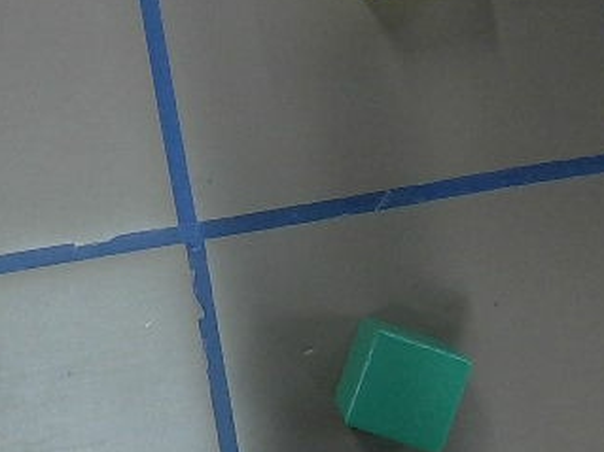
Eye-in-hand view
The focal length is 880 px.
The estimated depth of the spot at pixel (574, 358) from the camera is 19 in.
The real-world distance between the spot at pixel (61, 52) and the spot at pixel (353, 57) is approximately 6 in.
The spot at pixel (61, 52) lies at roughly 18 in from the camera.
The camera depth at the spot at pixel (353, 57) is 19 in.
Seen from the camera, the spot at pixel (216, 121) lies at a depth of 18 in.
A straight line from the spot at pixel (216, 121) to the spot at pixel (303, 125) would be 2 in long.
From where the picture was taken, the spot at pixel (303, 125) is about 19 in away.
